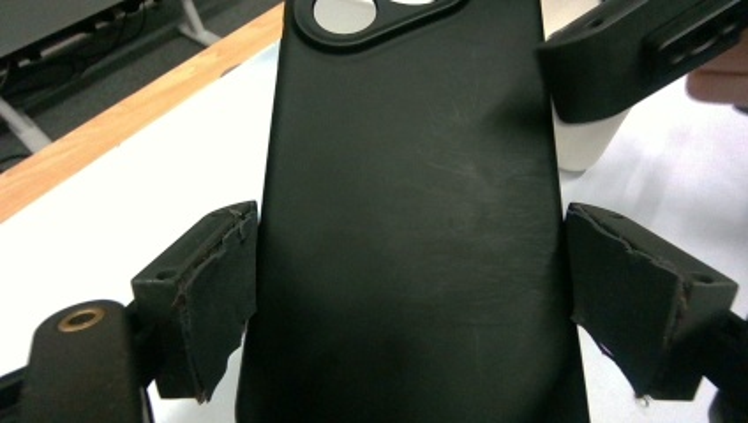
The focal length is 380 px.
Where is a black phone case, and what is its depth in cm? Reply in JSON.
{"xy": [411, 328], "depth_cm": 8.1}
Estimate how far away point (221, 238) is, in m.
0.078
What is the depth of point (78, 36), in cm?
174.4
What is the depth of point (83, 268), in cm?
27.0
